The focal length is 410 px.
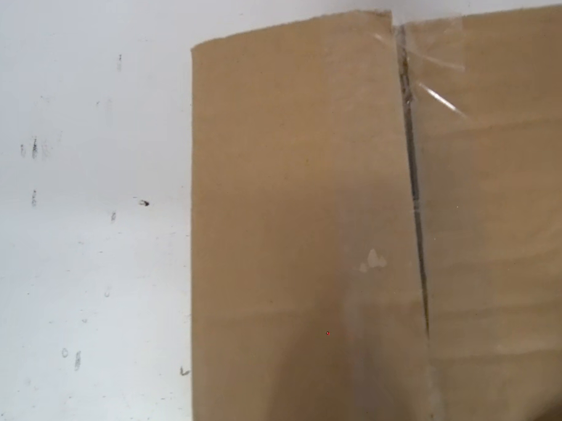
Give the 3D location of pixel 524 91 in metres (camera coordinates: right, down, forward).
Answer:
(0.077, -0.035, 0.124)

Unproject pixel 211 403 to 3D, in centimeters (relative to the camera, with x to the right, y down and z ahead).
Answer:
(-1.9, 5.1, 11.8)

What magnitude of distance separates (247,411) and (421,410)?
48mm

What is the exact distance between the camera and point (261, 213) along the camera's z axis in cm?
12.8

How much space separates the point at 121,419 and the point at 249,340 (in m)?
0.211

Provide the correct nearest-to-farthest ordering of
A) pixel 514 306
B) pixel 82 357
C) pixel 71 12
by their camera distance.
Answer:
pixel 514 306 → pixel 82 357 → pixel 71 12

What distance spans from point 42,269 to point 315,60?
27.1cm

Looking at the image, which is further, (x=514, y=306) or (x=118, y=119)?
(x=118, y=119)

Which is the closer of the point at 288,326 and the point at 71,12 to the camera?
the point at 288,326

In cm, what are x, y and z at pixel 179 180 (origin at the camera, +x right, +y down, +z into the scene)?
(-7.2, -2.0, 31.9)

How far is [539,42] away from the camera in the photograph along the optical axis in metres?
0.126

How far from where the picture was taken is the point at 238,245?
127 mm

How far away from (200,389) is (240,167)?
63mm

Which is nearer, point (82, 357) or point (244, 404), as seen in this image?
point (244, 404)

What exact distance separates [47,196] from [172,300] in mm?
124

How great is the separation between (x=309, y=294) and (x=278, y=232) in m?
0.020

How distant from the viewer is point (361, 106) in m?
0.127

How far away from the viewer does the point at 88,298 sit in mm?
308

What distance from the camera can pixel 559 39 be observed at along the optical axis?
0.126 metres

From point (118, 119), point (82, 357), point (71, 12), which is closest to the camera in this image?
point (82, 357)

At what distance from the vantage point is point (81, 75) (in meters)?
0.356

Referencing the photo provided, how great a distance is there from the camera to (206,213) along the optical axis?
0.435 feet

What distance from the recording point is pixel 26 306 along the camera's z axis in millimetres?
314
